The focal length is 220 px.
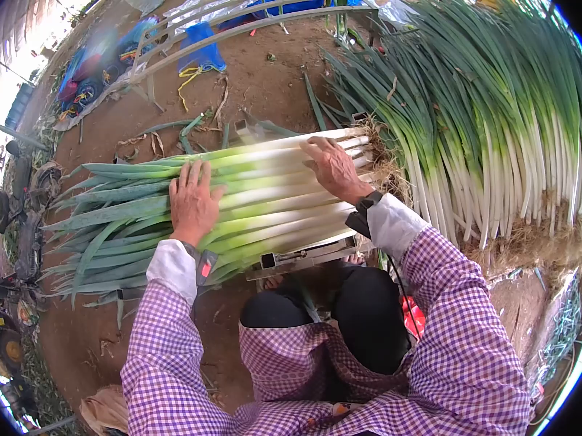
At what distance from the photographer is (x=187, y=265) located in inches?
12.47

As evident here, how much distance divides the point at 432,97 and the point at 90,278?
124.1 cm

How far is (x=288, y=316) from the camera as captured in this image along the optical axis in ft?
1.09

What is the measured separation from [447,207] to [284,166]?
0.60 meters

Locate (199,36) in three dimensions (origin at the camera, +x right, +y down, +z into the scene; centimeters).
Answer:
(-43.8, -89.7, 76.0)

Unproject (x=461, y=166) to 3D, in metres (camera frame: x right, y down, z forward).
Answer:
(0.597, -0.172, 0.594)

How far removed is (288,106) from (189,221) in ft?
2.55

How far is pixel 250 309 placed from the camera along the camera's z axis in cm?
33.0

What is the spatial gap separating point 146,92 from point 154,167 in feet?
2.49

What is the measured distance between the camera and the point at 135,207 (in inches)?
15.39

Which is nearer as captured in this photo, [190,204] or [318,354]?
[318,354]

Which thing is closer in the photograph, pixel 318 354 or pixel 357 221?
pixel 318 354

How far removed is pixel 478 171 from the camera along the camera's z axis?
1.839 feet

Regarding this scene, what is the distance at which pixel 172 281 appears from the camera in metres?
0.30

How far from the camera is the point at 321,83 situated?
0.93m

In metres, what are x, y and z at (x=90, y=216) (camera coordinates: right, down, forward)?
(-0.449, 0.001, 0.352)

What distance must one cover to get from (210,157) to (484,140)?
872 millimetres

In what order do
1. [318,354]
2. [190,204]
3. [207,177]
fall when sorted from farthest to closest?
1. [207,177]
2. [190,204]
3. [318,354]

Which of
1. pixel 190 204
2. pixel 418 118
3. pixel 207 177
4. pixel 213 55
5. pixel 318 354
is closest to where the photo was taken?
pixel 318 354

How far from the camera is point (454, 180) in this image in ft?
2.16

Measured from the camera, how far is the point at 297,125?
89.6cm

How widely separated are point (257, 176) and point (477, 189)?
73.5 cm
